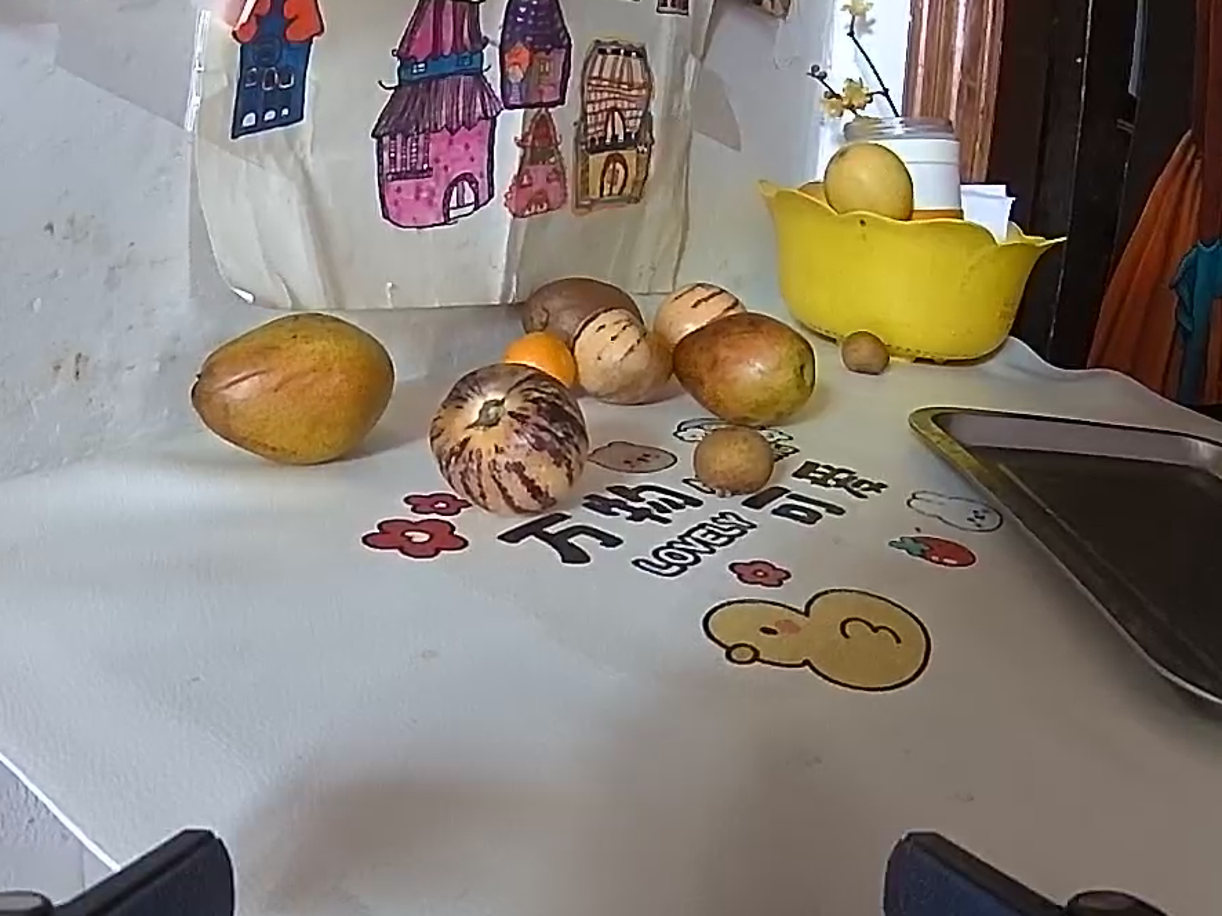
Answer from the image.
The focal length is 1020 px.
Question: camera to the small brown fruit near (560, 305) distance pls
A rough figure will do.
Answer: ~50 cm

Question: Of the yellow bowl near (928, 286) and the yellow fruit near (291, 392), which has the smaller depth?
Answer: the yellow fruit

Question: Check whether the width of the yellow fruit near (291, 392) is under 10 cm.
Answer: yep

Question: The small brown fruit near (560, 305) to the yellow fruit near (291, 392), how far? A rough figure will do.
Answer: ~21 cm

